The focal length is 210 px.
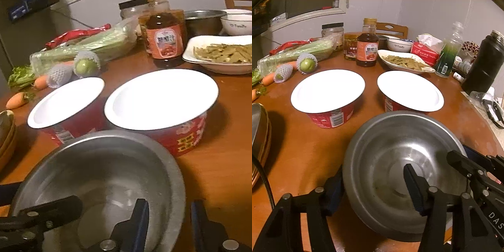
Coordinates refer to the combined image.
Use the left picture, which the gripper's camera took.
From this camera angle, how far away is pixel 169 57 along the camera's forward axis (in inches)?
14.17

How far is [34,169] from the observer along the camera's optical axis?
17.8cm

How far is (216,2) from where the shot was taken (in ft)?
3.693

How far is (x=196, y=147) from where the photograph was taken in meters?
0.197

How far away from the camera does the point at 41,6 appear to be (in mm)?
994

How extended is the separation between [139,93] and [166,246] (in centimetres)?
16.7

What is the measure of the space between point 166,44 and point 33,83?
44.0 centimetres

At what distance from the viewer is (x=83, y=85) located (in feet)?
0.953

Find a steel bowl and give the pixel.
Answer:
(108, 163)

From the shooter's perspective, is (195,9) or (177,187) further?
(195,9)

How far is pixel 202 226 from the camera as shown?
83 millimetres

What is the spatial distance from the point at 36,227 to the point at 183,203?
0.089 meters

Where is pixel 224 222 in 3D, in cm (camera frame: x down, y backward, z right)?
(7.1, -12.8, 7.0)

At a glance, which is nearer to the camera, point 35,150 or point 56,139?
point 56,139

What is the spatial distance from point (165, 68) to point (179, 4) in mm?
1116

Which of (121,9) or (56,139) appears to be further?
(121,9)

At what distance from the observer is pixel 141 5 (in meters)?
0.506

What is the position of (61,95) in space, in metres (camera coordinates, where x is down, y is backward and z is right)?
(-0.046, -0.295, -0.096)
